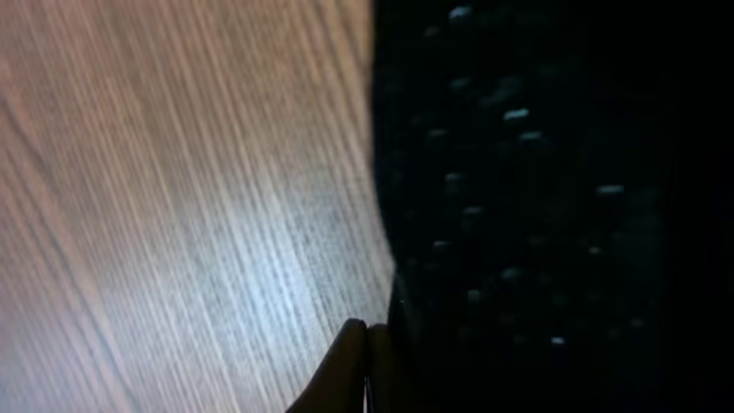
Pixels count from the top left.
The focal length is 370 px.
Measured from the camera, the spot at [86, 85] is 0.14 m away.
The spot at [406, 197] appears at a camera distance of 0.11 m.
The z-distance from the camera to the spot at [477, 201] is 0.10 m.
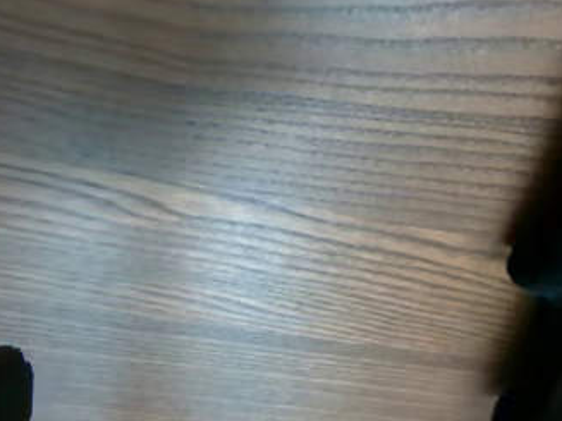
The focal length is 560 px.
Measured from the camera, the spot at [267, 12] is 0.19 m away.
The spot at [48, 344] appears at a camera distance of 0.26 m.
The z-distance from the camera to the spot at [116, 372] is 0.27 m.
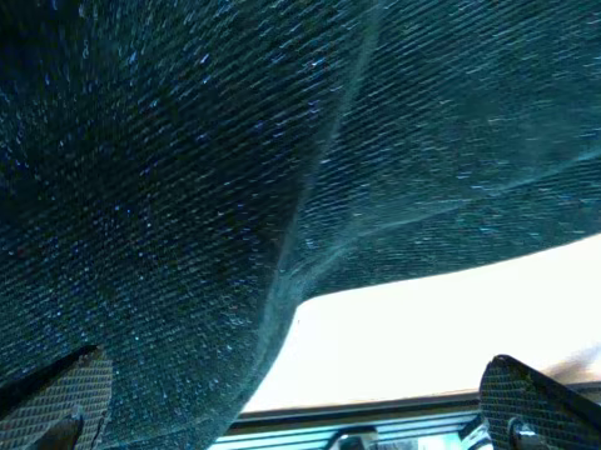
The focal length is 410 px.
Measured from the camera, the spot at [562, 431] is 0.07 m away.
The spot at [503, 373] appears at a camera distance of 0.09 m.
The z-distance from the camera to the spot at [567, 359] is 0.44 m.
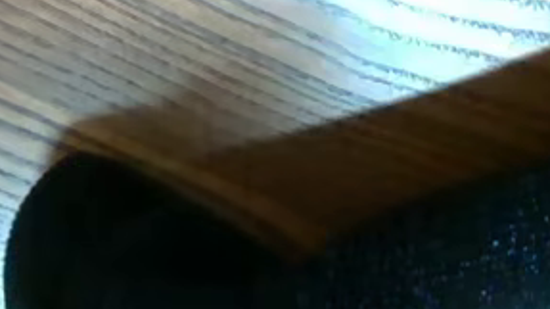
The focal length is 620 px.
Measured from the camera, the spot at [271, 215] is 0.20 m away.
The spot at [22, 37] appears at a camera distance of 0.18 m.
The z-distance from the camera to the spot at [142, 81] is 0.19 m.
